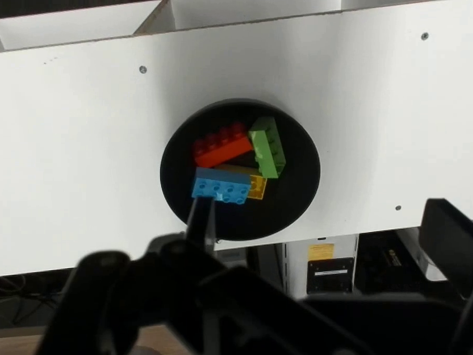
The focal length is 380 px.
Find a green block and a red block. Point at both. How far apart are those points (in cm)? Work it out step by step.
Green block: at (264, 134), depth: about 42.3 cm
Red block: at (222, 145), depth: about 43.4 cm
Offset in the image plane: about 4.8 cm
Depth offset = 43.4 - 42.3 = 1.1 cm
Distance = sqrt(offset in the image plane^2 + depth offset^2) = sqrt(4.8^2 + 1.1^2) = 4.9 cm
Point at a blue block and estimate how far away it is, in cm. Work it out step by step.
Position in the image: (222, 184)
Opposite edges: (194, 181), (248, 189)
Span in pixels = sqrt((248 - 194)^2 + (189 - 181)^2) = 55 px
True span: about 6.3 cm
Depth = focal length * true span / span in pixels = 380 * 6.3 / 55 = 43.5 cm
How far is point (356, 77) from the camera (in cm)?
45.3
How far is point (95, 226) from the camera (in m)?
0.504
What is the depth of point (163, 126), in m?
0.439
